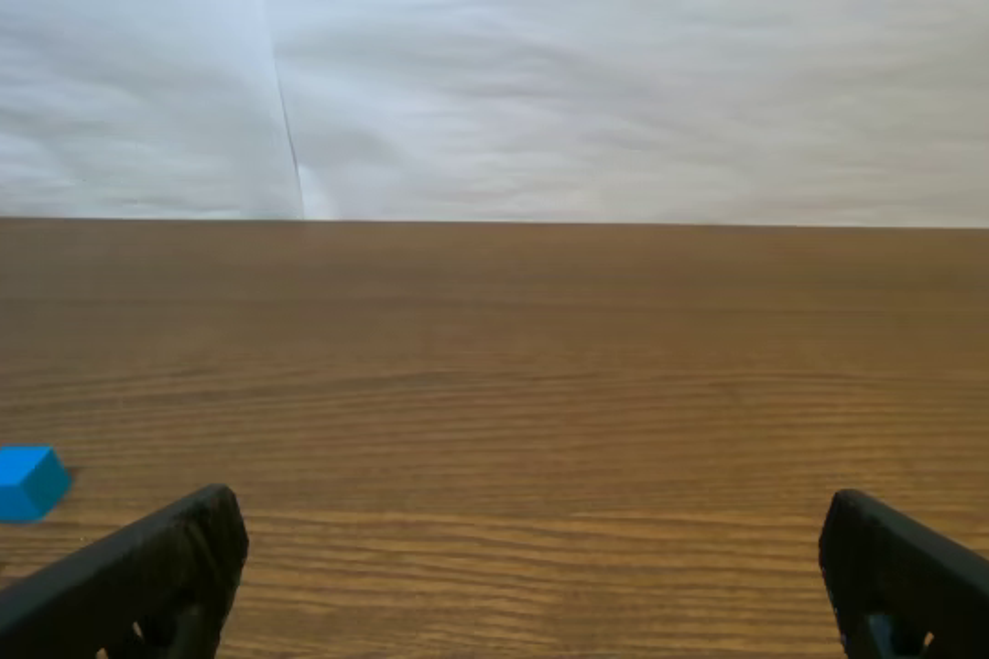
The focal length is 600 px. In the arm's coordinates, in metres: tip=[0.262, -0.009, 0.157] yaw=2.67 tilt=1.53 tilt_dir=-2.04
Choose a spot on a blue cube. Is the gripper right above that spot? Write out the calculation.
Blue cube: at (19, 484)
Spot straight below the gripper: below the picture
Error right in the picture: about -0.254 m
Error up in the picture: about 0.139 m
Picture right, in the arm's axes = (cos(yaw), sin(yaw)) = (cos(2.67), sin(2.67)) = (-0.891, 0.454)
Picture up, in the arm's axes = (-sin(yaw), cos(yaw)) = (-0.454, -0.891)
Move = error right * picture right + error up * picture up = -0.254 * (-0.891, 0.454) + 0.139 * (-0.454, -0.891) = (0.163, -0.239) m
Goal = tip + move = (0.262, -0.009) + (0.163, -0.239) = (0.425, -0.248) m
Length of the move = sqrt(0.163^2 + (-0.239)^2) = 0.289 m
Lined up (within 0.02 m)? 0.289 >= 0.02, so no
